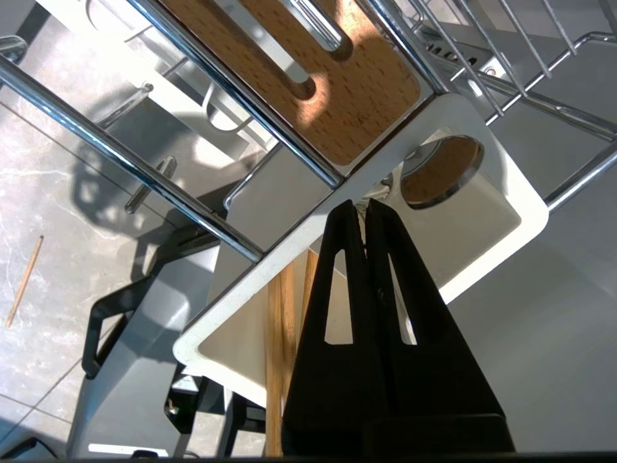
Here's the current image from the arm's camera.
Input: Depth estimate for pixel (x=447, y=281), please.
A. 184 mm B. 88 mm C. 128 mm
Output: A. 184 mm
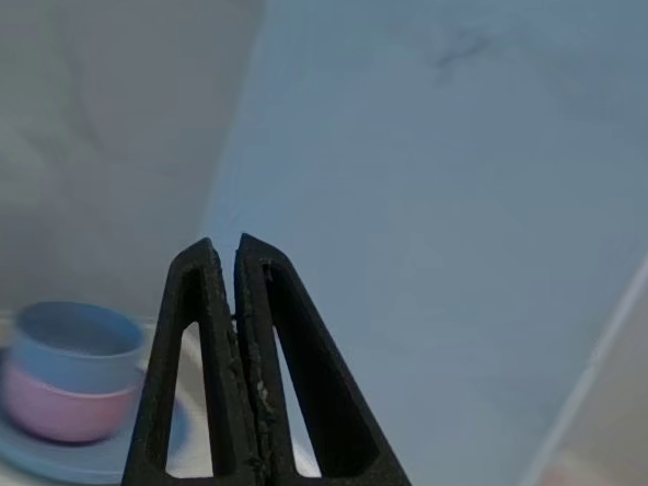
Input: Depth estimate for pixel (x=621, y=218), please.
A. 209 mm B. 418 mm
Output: B. 418 mm
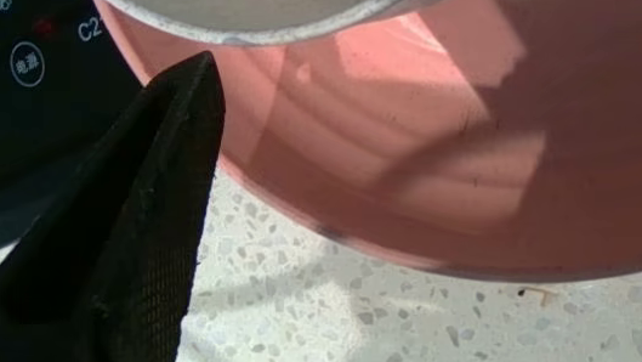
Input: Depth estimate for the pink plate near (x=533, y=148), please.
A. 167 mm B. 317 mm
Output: A. 167 mm
